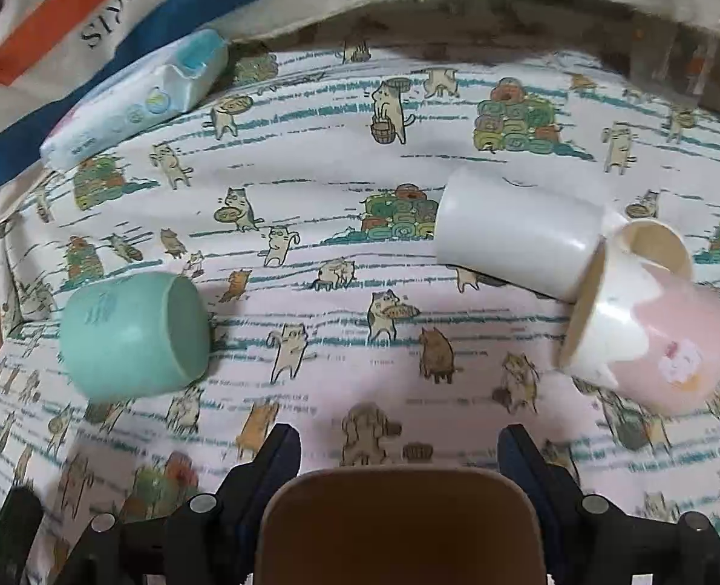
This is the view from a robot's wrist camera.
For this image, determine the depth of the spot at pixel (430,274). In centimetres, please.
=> 29.5 centimetres
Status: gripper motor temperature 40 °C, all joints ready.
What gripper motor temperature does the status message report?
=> The gripper motor temperature is 40 °C.
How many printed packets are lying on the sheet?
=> Just one
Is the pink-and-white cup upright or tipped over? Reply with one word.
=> Tipped
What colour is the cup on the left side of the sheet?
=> The cup on the left is mint green.
